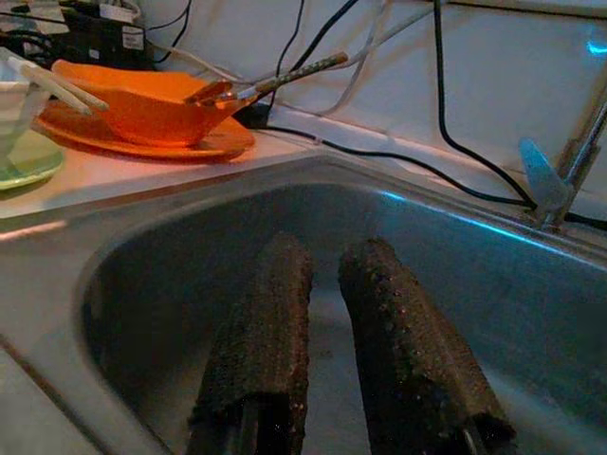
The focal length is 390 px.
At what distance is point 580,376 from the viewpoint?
0.35 metres

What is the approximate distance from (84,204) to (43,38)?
544mm

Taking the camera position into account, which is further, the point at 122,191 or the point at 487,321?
the point at 487,321

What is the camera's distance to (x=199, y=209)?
294mm

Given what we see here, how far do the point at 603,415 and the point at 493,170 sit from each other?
250mm

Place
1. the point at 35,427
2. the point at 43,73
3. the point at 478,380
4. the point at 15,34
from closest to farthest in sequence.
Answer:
the point at 478,380 → the point at 35,427 → the point at 43,73 → the point at 15,34

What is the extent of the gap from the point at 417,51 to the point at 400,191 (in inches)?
6.67

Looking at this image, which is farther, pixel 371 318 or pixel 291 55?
pixel 291 55

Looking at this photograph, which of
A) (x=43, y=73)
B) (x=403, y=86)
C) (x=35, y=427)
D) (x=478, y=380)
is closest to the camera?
(x=478, y=380)

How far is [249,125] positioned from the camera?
552mm

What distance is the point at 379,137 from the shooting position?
498 millimetres

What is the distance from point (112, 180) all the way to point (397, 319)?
0.29 meters

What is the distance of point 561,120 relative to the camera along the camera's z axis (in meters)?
0.39

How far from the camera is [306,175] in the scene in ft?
1.34

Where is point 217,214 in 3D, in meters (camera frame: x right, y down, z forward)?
(-0.069, -0.007, 0.311)

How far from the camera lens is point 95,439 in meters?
0.11

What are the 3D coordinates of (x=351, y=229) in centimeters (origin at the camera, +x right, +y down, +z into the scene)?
(5.4, 0.7, 41.9)

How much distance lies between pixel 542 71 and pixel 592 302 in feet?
0.76

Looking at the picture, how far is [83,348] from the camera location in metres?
0.15

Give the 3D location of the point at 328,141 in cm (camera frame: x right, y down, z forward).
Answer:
(3.7, -11.5, 53.2)

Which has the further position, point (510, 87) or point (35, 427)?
point (510, 87)

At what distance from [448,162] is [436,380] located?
17.06 inches

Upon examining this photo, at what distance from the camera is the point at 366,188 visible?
414 millimetres
